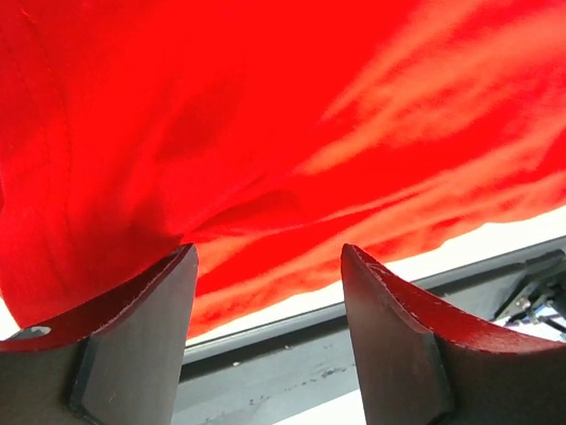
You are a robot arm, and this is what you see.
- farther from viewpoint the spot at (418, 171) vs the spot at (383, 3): The spot at (418, 171).
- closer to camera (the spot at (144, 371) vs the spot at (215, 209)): The spot at (144, 371).
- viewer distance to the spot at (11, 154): 10.5 centimetres.
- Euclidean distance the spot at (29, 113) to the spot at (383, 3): 10.5 centimetres.
